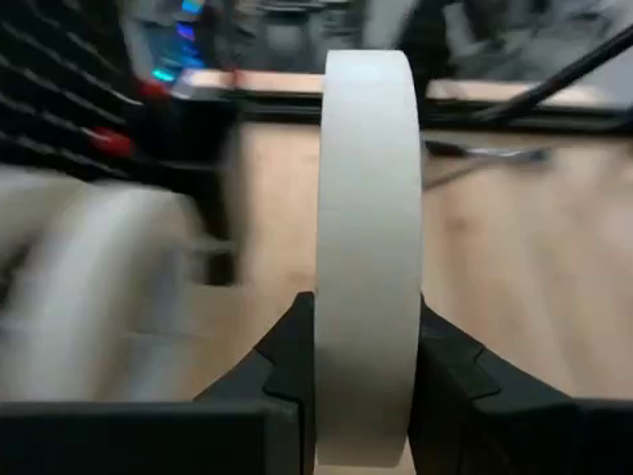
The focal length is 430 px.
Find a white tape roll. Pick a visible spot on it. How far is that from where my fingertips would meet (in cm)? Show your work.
Where the fingertips would meet: pixel (361, 315), depth ≈ 11.0 cm
White tape roll: pixel (369, 166), depth ≈ 8.4 cm
Forward = object depth - fingertip depth = 8.4 - 11.0 = -2.6 cm
Right of the fingertips ≈ -0.1 cm
Down from the fingertips ≈ -3.4 cm
Straight-line distance = sqrt(forward^2 + right^2 + down^2) = sqrt((-2.6)^2 + (-0.1)^2 + (-3.4)^2) = 4.3 cm
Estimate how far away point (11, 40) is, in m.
0.204
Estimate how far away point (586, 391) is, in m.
0.395
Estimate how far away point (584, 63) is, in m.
0.612
